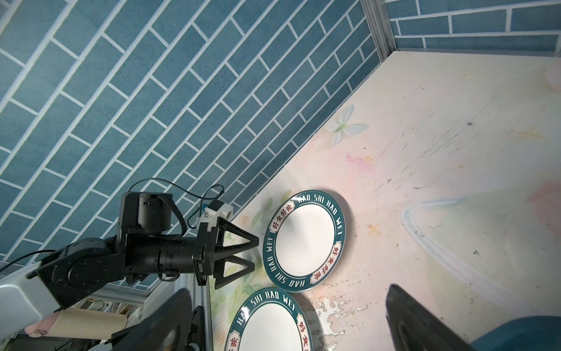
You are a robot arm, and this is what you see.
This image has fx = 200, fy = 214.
- required lateral move for the lettered plate at (304, 234): right
- fingers to the lettered plate at (304, 234) forward along the tool axis (cm): 24
